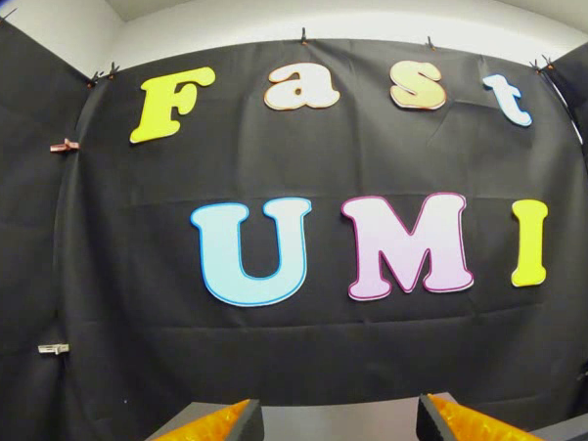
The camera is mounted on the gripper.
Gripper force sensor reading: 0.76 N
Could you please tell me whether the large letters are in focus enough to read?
Yes, the large letters are clear enough to read easily.
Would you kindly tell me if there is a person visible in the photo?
No, there is no person visible in the photo.
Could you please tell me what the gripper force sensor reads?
The gripper force sensor reads 0.76 N.
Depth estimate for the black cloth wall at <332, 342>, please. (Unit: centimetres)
69.6 centimetres
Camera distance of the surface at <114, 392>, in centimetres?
68.6 centimetres
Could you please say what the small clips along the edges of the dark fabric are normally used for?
Clips like these are normally used to hold fabric or other thin materials in place.
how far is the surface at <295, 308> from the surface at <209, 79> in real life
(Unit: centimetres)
85.0 centimetres
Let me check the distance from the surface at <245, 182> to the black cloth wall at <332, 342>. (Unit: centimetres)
51.4 centimetres
